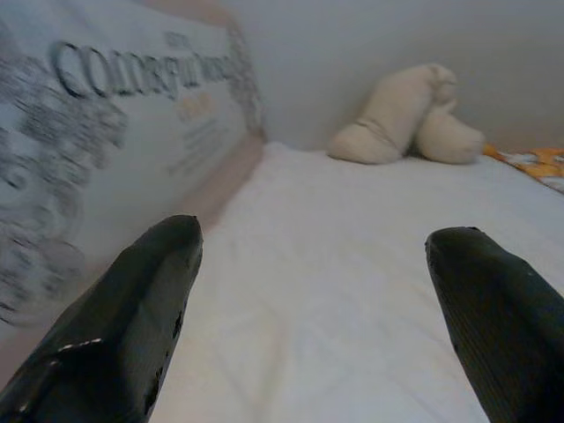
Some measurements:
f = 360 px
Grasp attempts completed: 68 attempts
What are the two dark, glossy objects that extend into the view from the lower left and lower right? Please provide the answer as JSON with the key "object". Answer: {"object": "gripper fingers"}
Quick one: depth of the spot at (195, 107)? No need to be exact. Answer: 71cm.
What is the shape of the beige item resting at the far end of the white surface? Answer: It has a bent, arch-like shape with rounded, bulging ends.
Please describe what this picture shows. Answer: The picture shows two dark gripper fingers above a white, cloth-like surface, with a bent beige item and a patch of orange and white pattern at the far end and a pale panel bearing dark lettering and grey ornamental designs on the left.
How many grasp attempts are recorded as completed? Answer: 68 attempts
